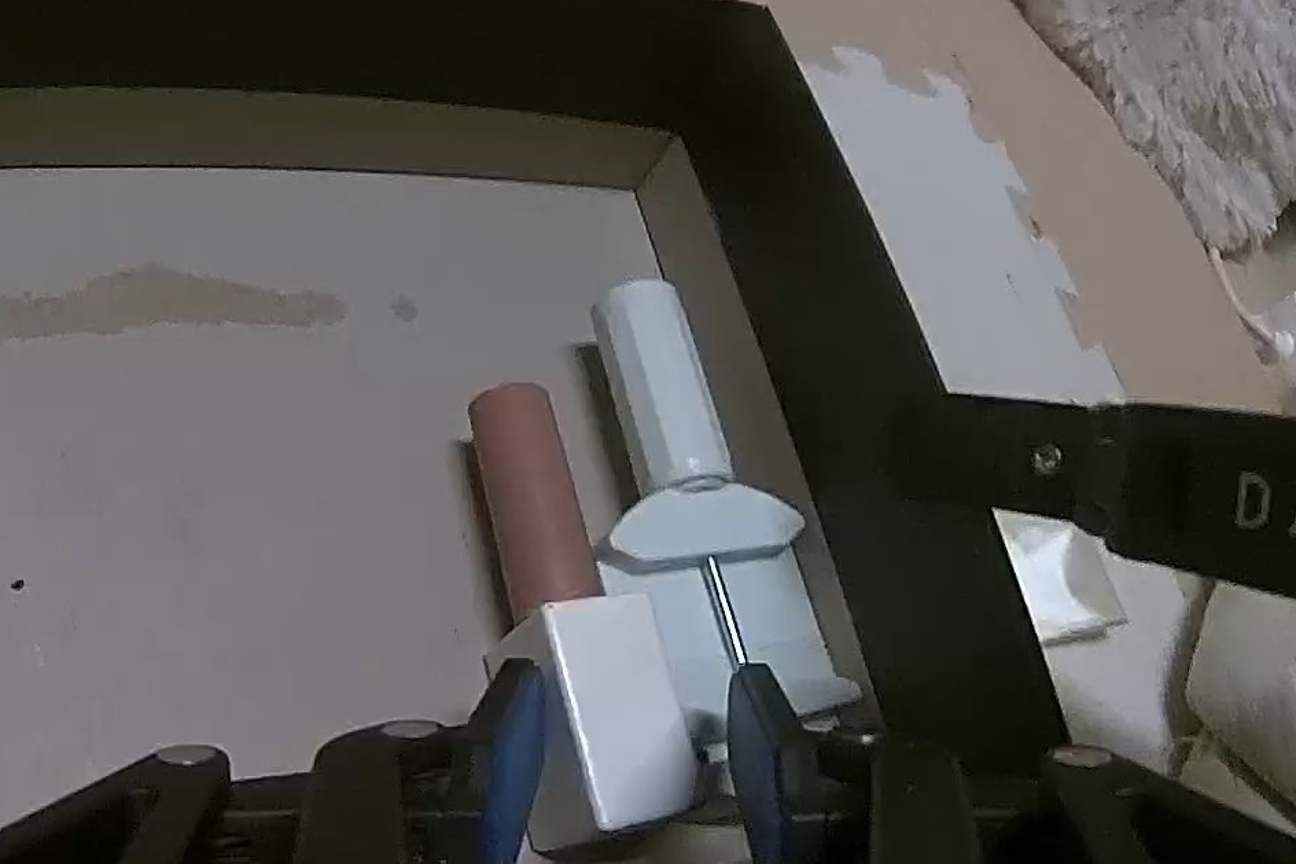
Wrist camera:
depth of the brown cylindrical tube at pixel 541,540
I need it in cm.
18.3cm

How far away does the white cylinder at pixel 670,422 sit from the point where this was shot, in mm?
206mm

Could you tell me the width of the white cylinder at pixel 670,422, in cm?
1.9cm

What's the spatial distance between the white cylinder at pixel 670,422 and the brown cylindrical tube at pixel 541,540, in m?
0.039m

